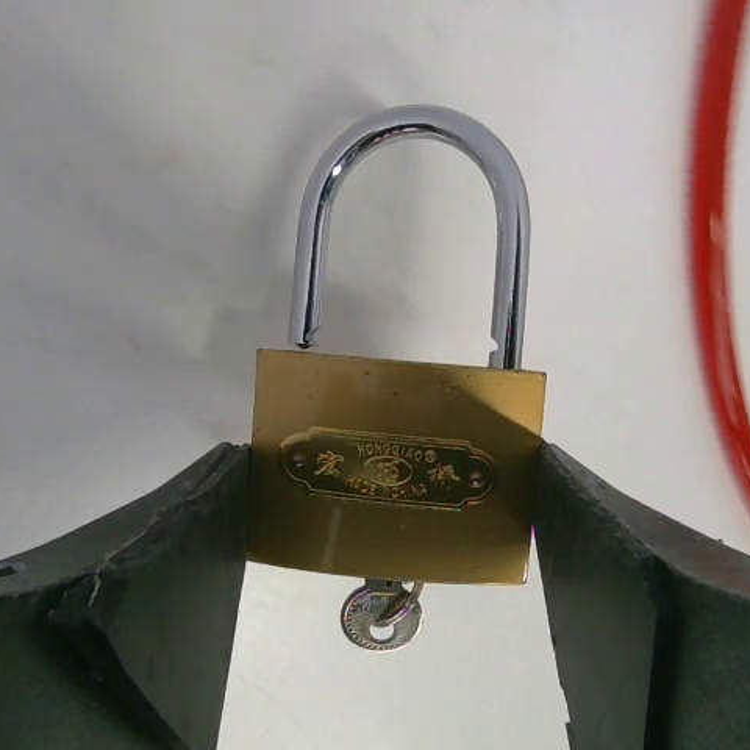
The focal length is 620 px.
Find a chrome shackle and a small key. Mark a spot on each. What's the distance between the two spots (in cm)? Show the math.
Chrome shackle: at (421, 117), depth ≈ 13.9 cm
Small key: at (382, 613), depth ≈ 14.6 cm
Offset across the image ≈ 11.6 cm
Depth offset = 14.6 - 13.9 = 0.7 cm
Distance = sqrt(offset across the image^2 + depth offset^2) = sqrt(11.6^2 + 0.7^2) = 11.6 cm
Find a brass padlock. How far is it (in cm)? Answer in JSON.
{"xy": [394, 471], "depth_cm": 13.5}
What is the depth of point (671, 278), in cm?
23.6
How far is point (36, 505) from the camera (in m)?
0.154
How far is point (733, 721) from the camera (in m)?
0.061
